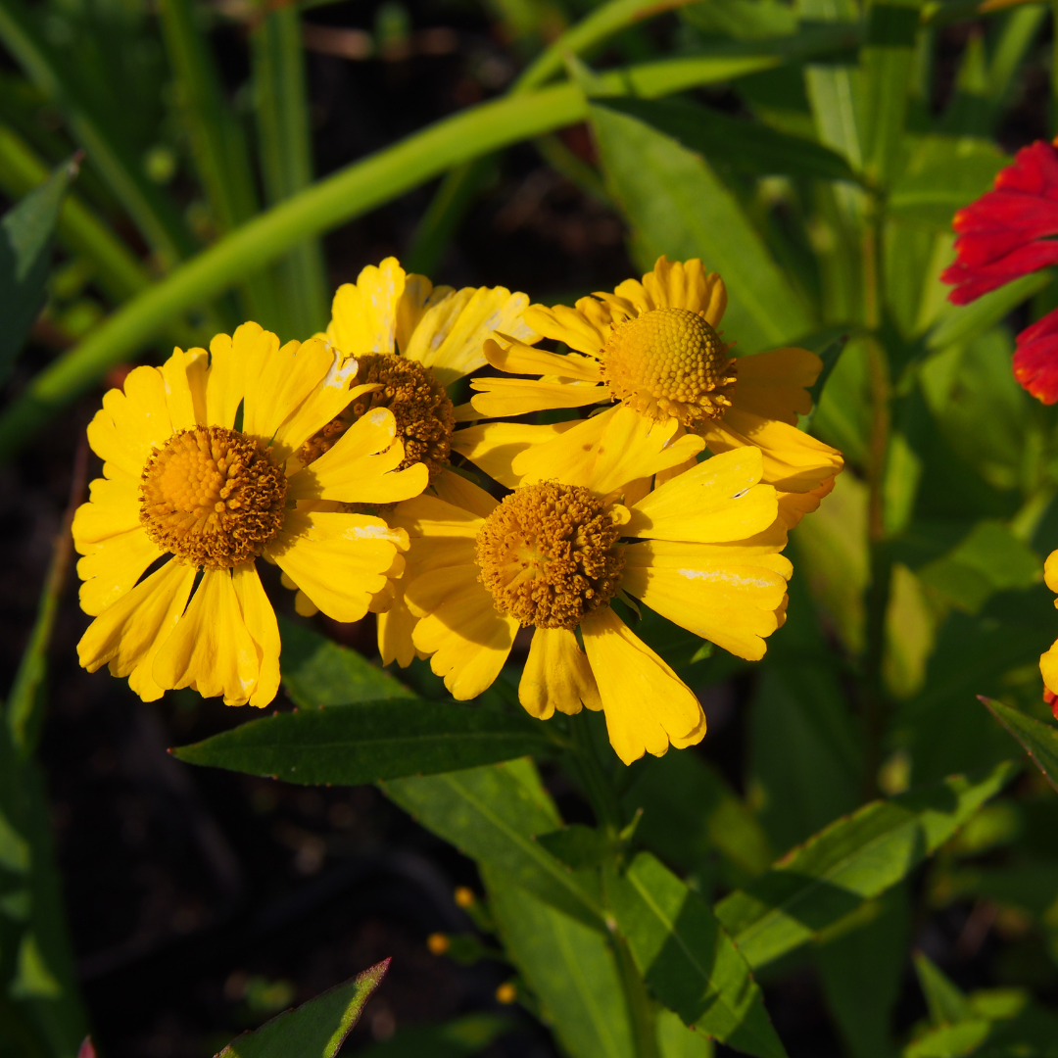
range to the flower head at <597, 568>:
18.0 cm.
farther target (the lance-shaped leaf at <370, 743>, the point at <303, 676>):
The point at <303, 676>.
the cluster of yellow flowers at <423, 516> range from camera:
18.2 cm.
